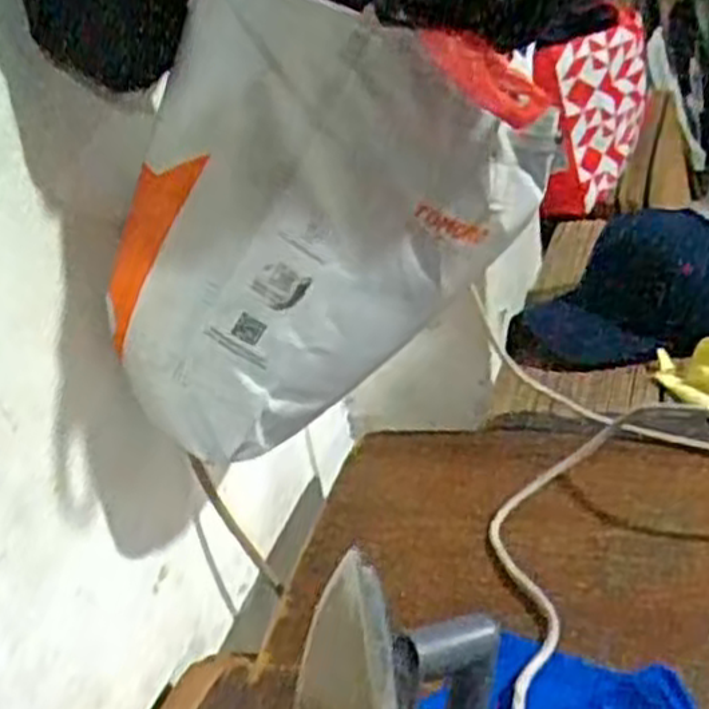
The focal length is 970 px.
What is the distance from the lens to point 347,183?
1.864ft

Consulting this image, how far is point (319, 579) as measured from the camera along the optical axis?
32.97 inches

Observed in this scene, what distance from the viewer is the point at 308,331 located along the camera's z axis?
0.604 metres

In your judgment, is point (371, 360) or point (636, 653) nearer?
point (371, 360)

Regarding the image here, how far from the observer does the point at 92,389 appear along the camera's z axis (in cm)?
73.3

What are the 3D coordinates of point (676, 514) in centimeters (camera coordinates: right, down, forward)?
(27.3, 13.6, 84.1)

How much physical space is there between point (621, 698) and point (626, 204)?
3.491 ft

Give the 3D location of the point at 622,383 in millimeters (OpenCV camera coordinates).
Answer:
(283, 30, 1043)

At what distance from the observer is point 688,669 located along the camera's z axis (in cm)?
69.0

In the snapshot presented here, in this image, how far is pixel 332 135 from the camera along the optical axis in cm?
55.8

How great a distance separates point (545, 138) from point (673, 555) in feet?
1.280

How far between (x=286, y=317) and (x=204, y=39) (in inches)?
6.76

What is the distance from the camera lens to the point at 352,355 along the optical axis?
0.622 metres

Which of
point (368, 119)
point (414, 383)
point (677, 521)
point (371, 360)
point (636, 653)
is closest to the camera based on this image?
point (368, 119)

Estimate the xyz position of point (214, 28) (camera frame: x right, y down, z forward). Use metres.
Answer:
(-0.080, -0.187, 0.554)

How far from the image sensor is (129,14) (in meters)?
0.593

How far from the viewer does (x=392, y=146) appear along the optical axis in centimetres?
55.6

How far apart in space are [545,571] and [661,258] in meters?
0.472

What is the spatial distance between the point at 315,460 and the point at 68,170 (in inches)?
19.51

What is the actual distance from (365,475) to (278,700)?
0.865 ft

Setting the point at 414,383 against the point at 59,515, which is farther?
the point at 414,383

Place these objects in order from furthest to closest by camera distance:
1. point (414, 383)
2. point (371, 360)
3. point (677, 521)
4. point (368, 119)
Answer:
point (414, 383) > point (677, 521) > point (371, 360) > point (368, 119)

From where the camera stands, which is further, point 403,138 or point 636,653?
point 636,653
